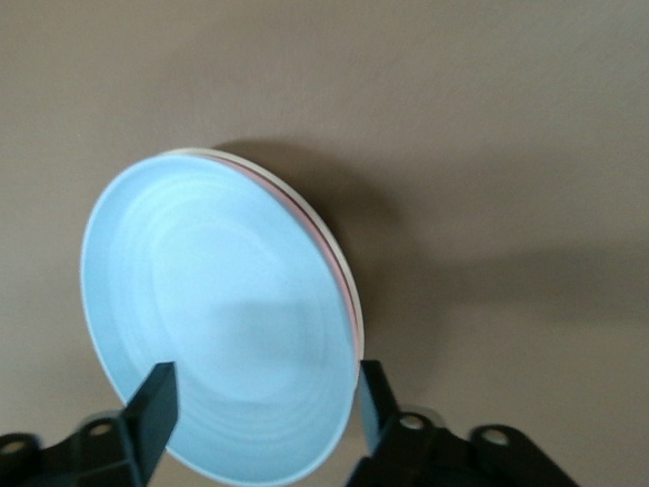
Please estimate how far the beige plate near (350,278) lies ahead of the gripper tips along its pointing axis. I need it in inches. Roughly is fine. Digits only.
2
Please say distance from gripper finger tip until the blue plate near (216,309). I need it in inches. Roughly is fine. Digits only.
4
Does the robot need to move its hand up or down, as its camera sees things, to point at the beige plate near (350,278)?
up
